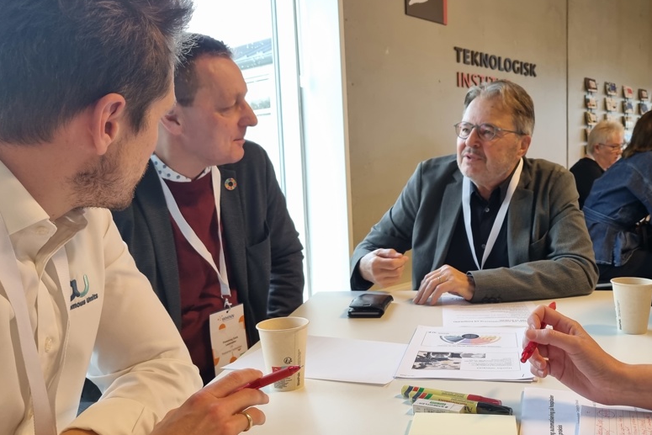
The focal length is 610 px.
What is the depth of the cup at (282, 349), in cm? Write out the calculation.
Opposite edges: (282, 317), (282, 391)
True size across the view: about 11.2 cm
Size in the image = 391 - 317 = 74 px
Depth = focal length * true size / size in the image = 610 * 11.2 / 74 = 92.3 cm
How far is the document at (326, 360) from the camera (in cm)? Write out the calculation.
Opposite edges: (246, 352), (399, 366)
True size across the view: about 26.7 cm
Size in the image = sqrt((399 - 246)^2 + (366 - 352)^2) = 154 px
Depth = focal length * true size / size in the image = 610 * 26.7 / 154 = 105.8 cm
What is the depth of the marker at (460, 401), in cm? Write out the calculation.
Opposite edges: (408, 395), (512, 411)
True size across the view: about 13.9 cm
Size in the image = sqrt((512 - 408)^2 + (411 - 395)^2) = 105 px
Depth = focal length * true size / size in the image = 610 * 13.9 / 105 = 80.8 cm
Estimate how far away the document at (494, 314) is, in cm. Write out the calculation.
Opposite edges: (442, 312), (531, 312)
True size across the view: about 19.9 cm
Size in the image = 531 - 442 = 89 px
Depth = focal length * true size / size in the image = 610 * 19.9 / 89 = 136.4 cm
